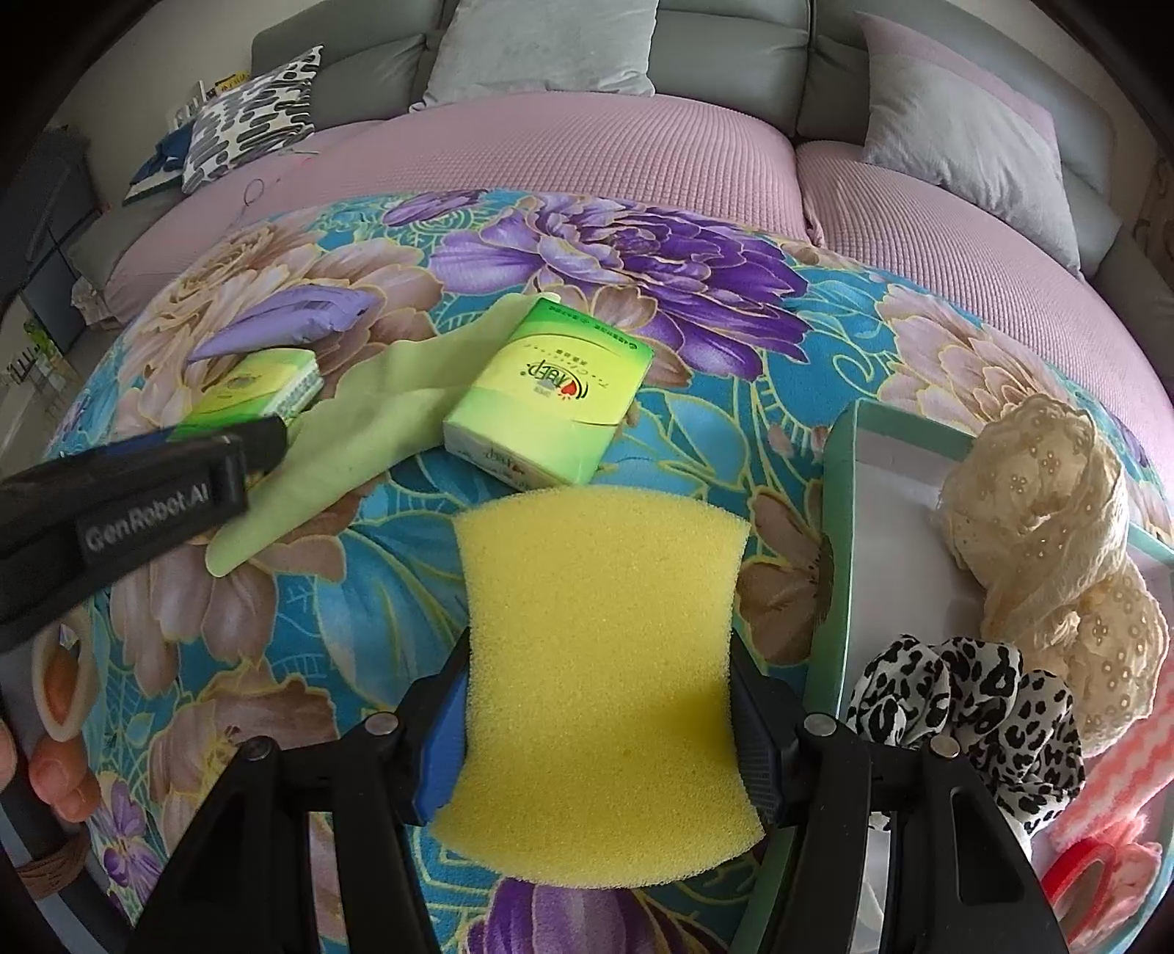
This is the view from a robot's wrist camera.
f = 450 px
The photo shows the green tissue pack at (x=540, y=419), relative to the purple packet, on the right.
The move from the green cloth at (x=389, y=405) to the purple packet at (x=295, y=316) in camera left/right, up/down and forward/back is 6 cm to the left, 5 cm up and 1 cm forward.
